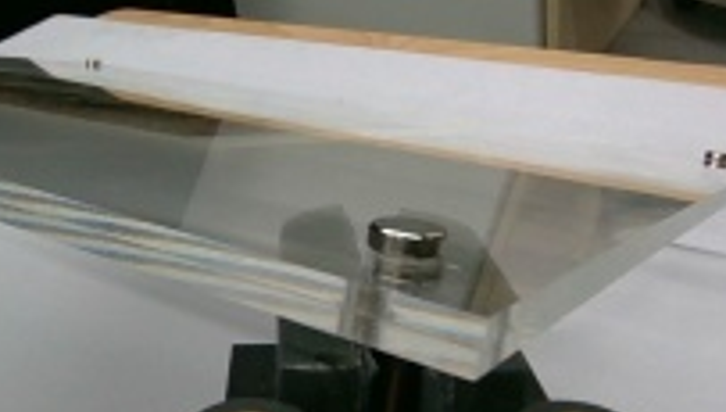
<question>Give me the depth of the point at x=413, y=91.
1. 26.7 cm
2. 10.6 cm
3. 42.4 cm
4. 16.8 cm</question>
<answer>3</answer>
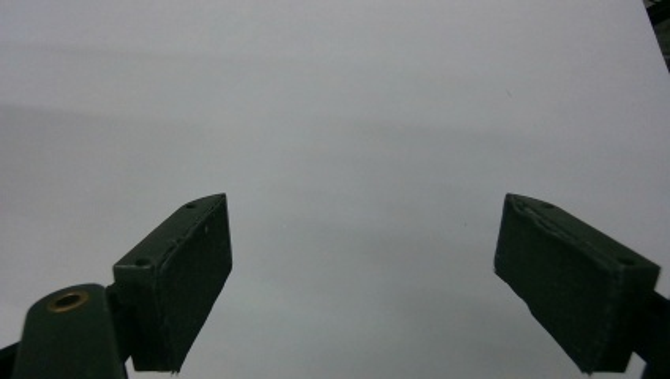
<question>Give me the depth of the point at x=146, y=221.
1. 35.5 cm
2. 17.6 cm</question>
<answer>2</answer>
